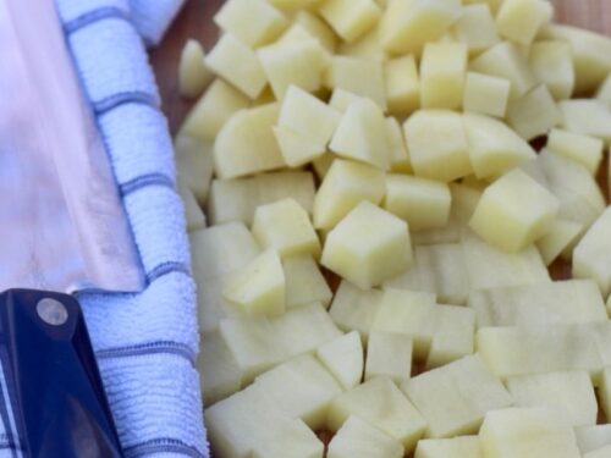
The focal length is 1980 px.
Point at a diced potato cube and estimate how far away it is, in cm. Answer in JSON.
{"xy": [456, 397], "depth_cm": 40.5}
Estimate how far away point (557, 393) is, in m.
0.404
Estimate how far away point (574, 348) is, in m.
0.411
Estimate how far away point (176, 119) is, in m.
0.463
